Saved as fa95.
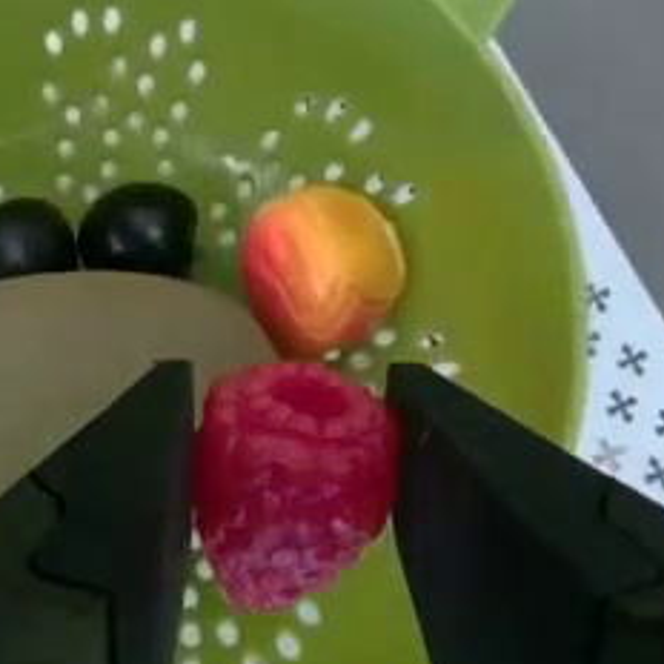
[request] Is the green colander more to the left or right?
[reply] left
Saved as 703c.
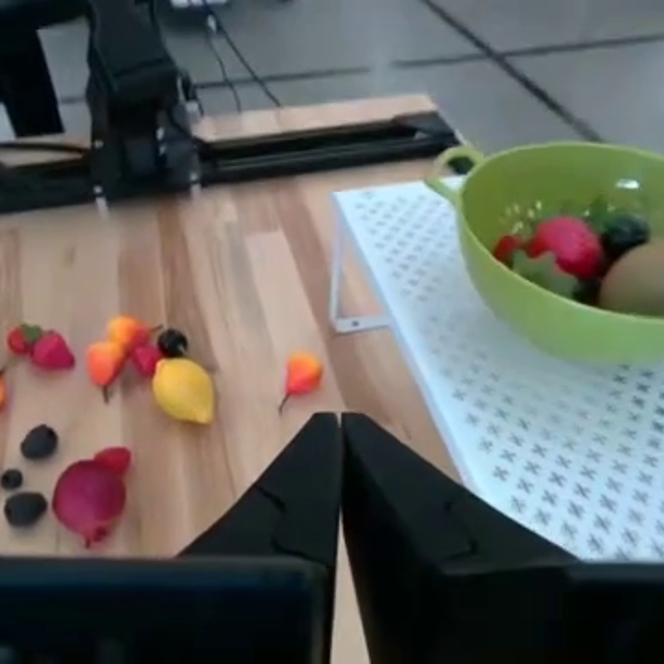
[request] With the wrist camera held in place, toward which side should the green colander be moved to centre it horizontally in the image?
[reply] left
